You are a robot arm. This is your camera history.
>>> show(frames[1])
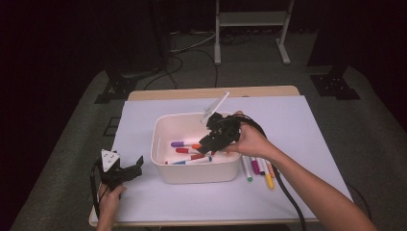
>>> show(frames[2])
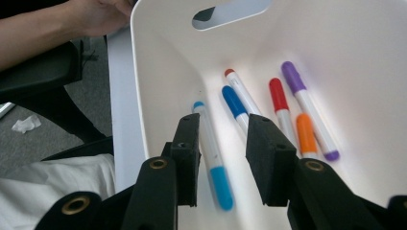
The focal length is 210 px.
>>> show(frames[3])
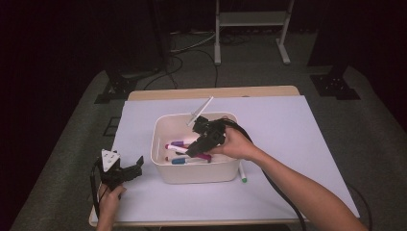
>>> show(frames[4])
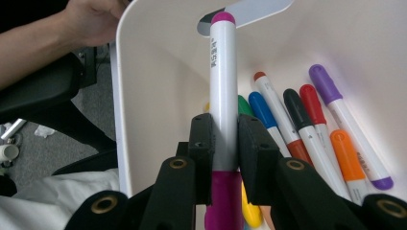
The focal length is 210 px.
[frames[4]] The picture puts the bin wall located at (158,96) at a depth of 156 millimeters.
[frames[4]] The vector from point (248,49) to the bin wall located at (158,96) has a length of 109 millimeters.
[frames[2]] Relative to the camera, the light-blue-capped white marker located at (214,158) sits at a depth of 240 millimeters.
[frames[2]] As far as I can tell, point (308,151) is 224 millimeters from the camera.
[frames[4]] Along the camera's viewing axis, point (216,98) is 107 millimeters out.
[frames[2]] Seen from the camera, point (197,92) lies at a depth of 277 millimeters.
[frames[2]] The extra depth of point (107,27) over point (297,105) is 67 millimeters.
